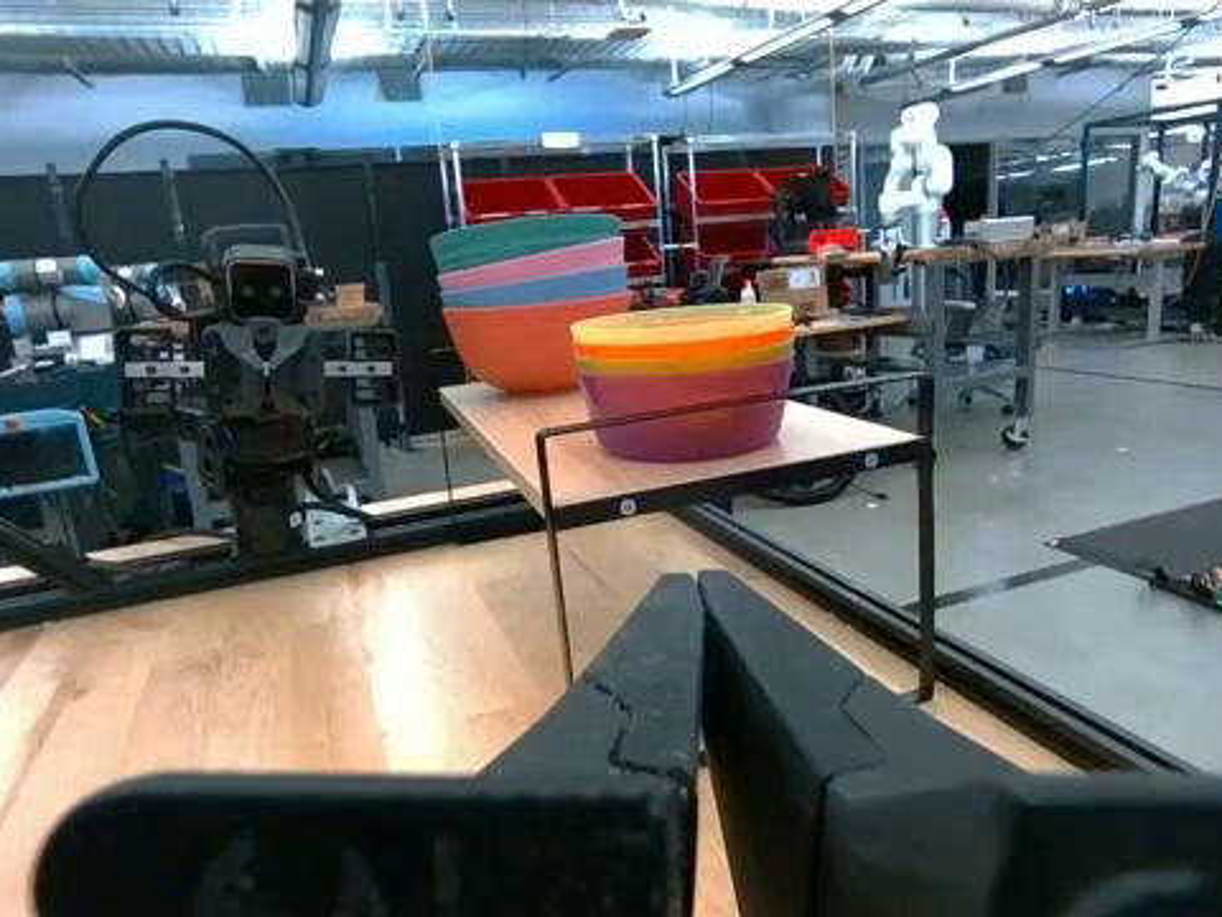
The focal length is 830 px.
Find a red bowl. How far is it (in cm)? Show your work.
Pixel: (512, 342)
Edge pixels: (537, 306), (544, 390)
Size in pixels = sqrt((544 - 537)^2 + (390 - 306)^2) = 84 px
Actual size ≈ 6.3 cm
Distance from the camera = focal length * actual size / size in pixels = 830 * 6.3 / 84 = 62.2 cm
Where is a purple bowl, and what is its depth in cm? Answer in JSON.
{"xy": [726, 431], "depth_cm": 39.3}
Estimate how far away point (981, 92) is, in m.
5.128
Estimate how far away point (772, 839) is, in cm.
7.2
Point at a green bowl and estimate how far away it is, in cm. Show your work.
Pixel: (472, 245)
Edge pixels: (433, 255), (609, 216)
Size in pixels = sqrt((609 - 433)^2 + (255 - 216)^2) = 180 px
Actual size ≈ 13.3 cm
Distance from the camera = focal length * actual size / size in pixels = 830 * 13.3 / 180 = 61.3 cm
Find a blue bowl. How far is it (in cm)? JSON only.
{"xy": [602, 281], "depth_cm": 59.9}
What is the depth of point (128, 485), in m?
2.602
